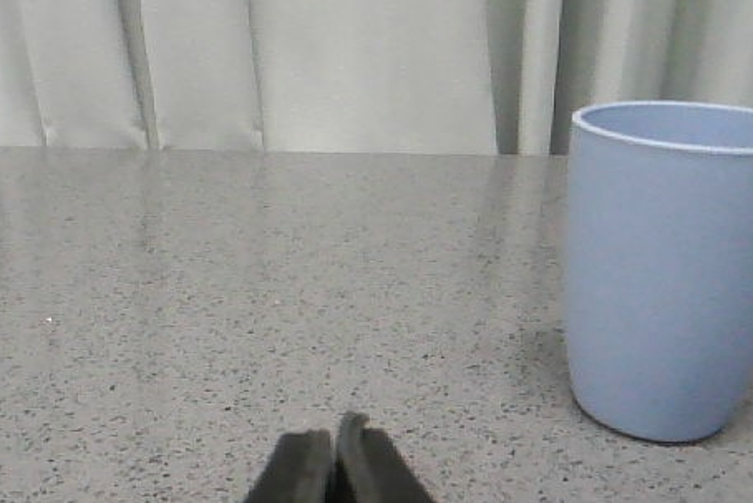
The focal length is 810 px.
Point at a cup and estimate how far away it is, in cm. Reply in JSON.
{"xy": [689, 195], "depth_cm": 23.6}
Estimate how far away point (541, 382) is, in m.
0.322
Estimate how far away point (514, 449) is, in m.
0.280
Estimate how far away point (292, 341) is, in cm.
35.4
